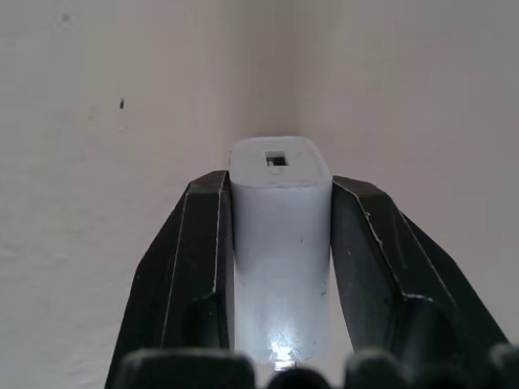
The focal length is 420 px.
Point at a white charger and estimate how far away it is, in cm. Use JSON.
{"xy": [280, 211], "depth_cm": 8.8}
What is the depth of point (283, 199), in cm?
8.7
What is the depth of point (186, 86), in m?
0.132
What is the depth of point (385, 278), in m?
0.064
